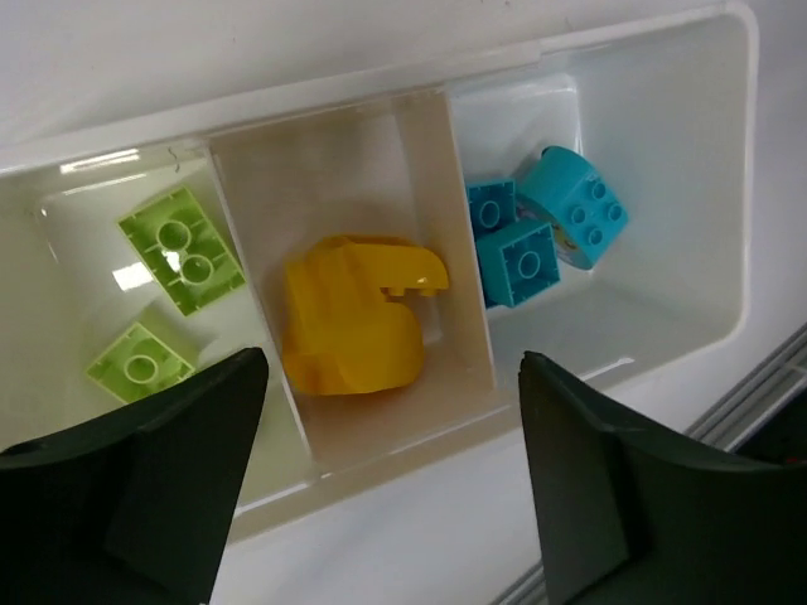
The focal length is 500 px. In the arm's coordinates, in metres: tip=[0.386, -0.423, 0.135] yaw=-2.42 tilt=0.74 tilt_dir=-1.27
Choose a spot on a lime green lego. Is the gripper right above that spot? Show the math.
Lime green lego: at (178, 242)
Where the gripper would land: (333, 310)
Gap right in the picture ~ -0.061 m
Gap up in the picture ~ 0.030 m
Picture right, in the arm's axes = (cos(yaw), sin(yaw)) = (cos(-2.42), sin(-2.42)) = (-0.751, -0.661)
Picture up, in the arm's axes = (-sin(yaw), cos(yaw)) = (0.661, -0.751)
Move = gap right * picture right + gap up * picture up = -0.061 * (-0.751, -0.661) + 0.030 * (0.661, -0.751) = (0.066, 0.018) m
Goal = tip + move = (0.386, -0.423) + (0.066, 0.018) = (0.452, -0.405) m
Distance to move = sqrt(0.066**2 + 0.018**2) = 0.068 m
Lined up (within 0.02 m)? 0.068 >= 0.02, so no
